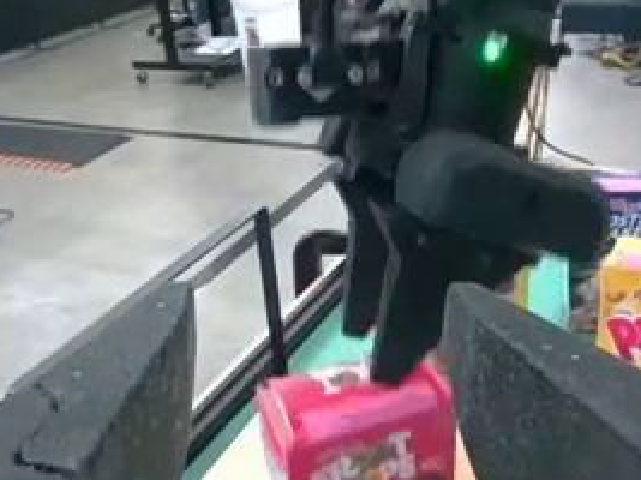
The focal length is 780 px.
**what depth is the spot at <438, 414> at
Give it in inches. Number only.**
12.3

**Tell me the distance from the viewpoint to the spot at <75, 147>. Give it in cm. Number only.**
372.1

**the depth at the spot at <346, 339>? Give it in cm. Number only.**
65.0

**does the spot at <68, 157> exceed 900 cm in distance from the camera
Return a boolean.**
False

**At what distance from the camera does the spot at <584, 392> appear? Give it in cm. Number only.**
7.6

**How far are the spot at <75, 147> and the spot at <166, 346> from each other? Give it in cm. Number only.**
385.5

